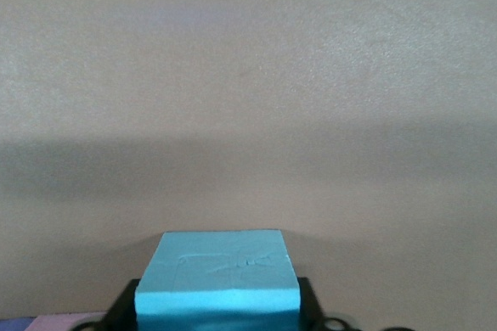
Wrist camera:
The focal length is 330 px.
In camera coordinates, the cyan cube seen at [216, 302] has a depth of 12 cm.
